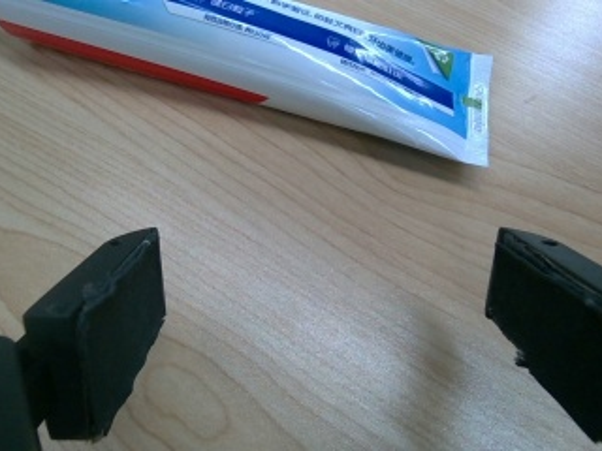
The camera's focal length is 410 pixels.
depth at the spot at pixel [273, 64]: 13.8 cm
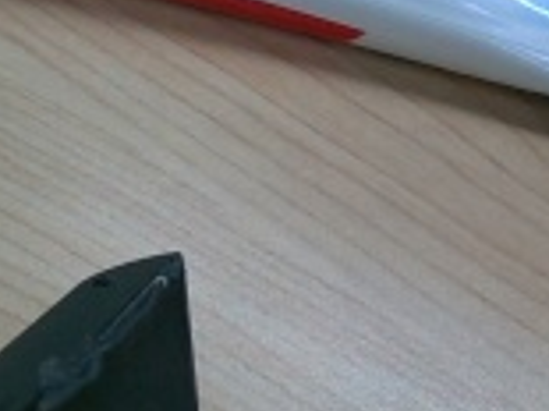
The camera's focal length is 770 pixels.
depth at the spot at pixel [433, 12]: 14.4 cm
